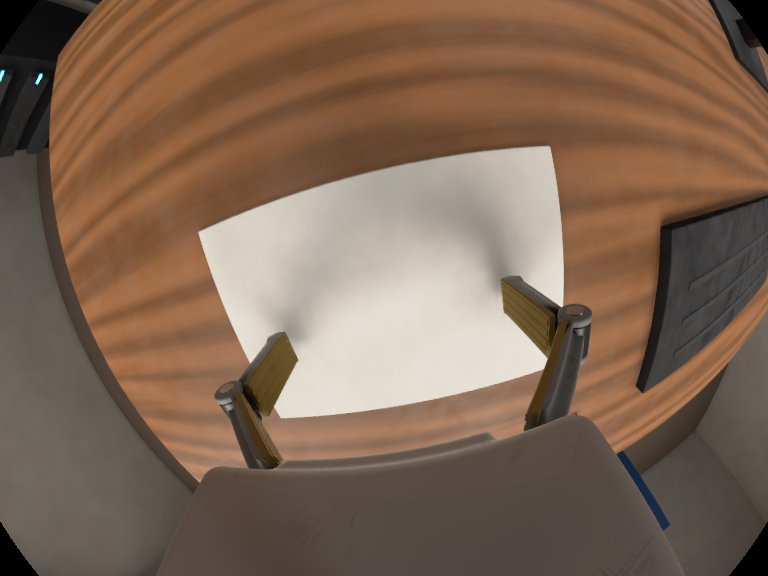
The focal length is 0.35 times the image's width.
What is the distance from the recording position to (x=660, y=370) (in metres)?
0.19

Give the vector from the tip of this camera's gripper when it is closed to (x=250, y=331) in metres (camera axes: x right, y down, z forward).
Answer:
(-0.110, 0.011, 0.021)

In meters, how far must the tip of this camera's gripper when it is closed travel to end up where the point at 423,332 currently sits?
0.03

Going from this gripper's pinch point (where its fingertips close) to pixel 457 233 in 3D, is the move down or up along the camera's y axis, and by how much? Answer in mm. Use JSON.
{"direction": "up", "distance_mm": 57}

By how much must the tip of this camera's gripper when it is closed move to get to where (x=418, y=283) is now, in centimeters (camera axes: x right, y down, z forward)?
(1.6, -2.5, 0.6)

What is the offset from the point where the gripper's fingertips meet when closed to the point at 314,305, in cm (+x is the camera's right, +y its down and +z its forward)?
(-5.4, -1.0, 1.2)

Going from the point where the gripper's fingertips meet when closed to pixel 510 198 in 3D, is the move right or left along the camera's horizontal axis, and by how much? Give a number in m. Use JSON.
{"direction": "right", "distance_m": 0.076}

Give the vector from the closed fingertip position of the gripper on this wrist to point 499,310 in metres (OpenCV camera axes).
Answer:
(0.077, -0.006, 0.012)

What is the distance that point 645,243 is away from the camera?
16.4cm

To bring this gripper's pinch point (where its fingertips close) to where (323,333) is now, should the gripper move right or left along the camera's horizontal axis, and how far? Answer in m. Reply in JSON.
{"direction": "left", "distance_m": 0.050}

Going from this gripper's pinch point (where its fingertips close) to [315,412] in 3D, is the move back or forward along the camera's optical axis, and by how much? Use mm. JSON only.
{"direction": "forward", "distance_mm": 46}

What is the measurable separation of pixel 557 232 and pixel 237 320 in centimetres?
24.7

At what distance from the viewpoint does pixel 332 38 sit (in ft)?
0.41

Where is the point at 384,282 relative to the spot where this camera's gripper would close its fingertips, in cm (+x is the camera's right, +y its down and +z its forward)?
(-0.6, -2.6, 0.6)

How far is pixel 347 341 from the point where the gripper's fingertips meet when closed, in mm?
42

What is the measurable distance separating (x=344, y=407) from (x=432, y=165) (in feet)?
0.65

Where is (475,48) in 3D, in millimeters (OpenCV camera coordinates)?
(62, -161, 124)

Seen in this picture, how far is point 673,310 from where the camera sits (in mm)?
166

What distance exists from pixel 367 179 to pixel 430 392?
166 mm

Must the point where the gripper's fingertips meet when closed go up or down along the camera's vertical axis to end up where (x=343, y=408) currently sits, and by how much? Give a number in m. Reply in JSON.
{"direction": "down", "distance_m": 0.081}
